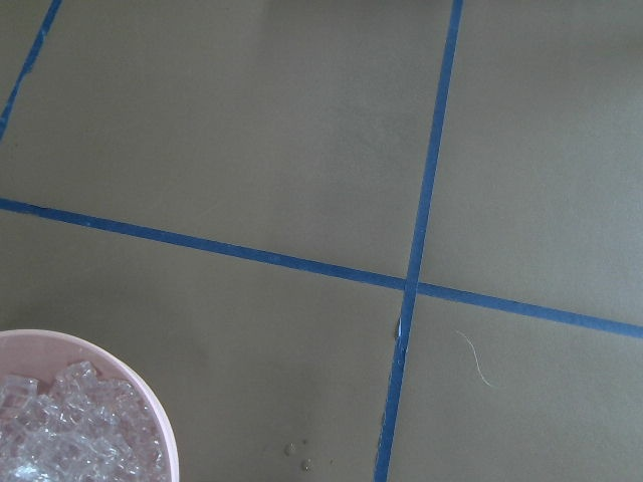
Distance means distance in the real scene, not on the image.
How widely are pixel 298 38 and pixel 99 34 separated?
0.20m

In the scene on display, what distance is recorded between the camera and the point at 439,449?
0.37 m

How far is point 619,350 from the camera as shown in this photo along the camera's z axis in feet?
1.27

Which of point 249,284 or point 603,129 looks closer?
point 249,284

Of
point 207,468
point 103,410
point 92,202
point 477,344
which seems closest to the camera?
point 103,410

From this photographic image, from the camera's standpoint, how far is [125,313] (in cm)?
39.2

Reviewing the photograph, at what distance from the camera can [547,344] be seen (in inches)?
15.23

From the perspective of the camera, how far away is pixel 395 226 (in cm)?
41.2

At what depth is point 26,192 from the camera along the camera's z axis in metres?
0.42

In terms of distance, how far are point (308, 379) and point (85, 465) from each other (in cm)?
16.8

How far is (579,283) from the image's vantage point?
400 millimetres

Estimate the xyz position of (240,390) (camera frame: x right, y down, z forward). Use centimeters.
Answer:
(-6.7, 12.2, 37.7)

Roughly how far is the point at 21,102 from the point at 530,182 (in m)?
0.48

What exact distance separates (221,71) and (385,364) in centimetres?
31.3

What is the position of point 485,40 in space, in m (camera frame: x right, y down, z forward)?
(0.162, -0.198, 0.462)

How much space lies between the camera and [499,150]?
1.416 feet

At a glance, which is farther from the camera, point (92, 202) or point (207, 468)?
point (92, 202)

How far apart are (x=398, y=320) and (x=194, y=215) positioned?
201 millimetres

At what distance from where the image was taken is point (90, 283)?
15.70 inches

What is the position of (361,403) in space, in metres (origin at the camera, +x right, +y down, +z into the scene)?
(0.031, 0.132, 0.375)

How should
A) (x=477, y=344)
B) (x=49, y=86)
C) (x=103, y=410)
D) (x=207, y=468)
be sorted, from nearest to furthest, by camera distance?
(x=103, y=410)
(x=207, y=468)
(x=477, y=344)
(x=49, y=86)

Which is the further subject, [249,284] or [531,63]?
[531,63]

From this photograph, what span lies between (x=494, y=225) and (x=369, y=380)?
175mm
